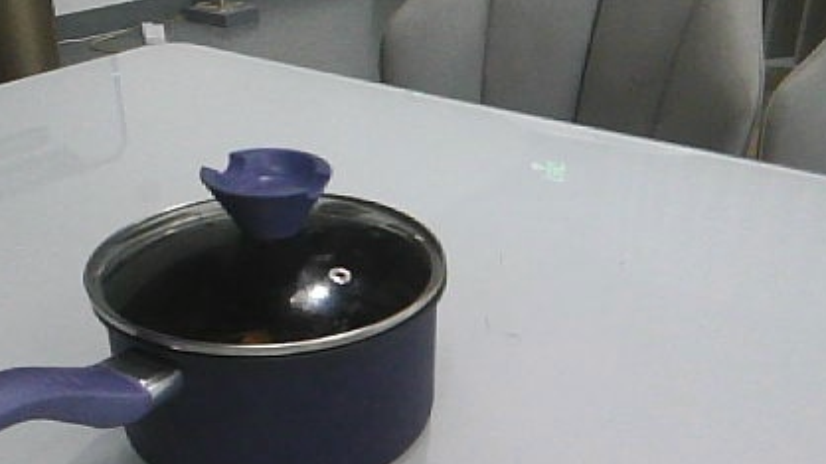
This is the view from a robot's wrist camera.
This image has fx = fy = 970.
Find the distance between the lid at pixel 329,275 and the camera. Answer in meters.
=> About 0.465 meters from the camera.
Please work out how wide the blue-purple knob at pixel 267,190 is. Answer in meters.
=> About 0.048 meters.
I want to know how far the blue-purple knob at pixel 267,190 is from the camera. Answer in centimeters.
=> 44.0 centimeters from the camera.
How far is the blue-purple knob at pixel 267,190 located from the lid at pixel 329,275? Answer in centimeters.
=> Estimated: 5.1 centimeters.
